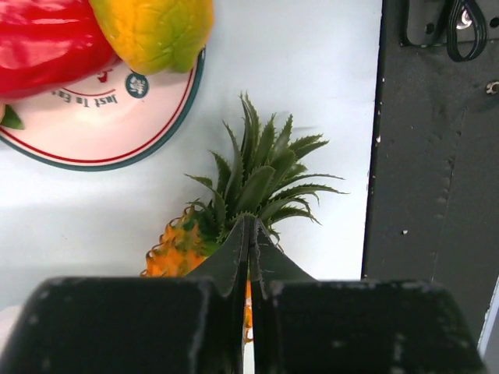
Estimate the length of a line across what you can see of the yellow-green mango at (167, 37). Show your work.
True size ≈ 5.4 cm
Endpoints: (106, 37), (207, 37)
Size in the image = 207 - 106 = 101 px
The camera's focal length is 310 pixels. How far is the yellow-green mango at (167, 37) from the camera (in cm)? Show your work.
Distance = focal length · true size / size in the image = 310 · 5.4 / 101 = 16.6 cm
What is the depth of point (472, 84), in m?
0.215
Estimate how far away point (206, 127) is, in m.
0.243
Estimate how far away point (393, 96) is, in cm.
22.4
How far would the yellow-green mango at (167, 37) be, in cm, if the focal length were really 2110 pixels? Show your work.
Distance = focal length · true size / size in the image = 2110 · 5.4 / 101 = 112.8 cm
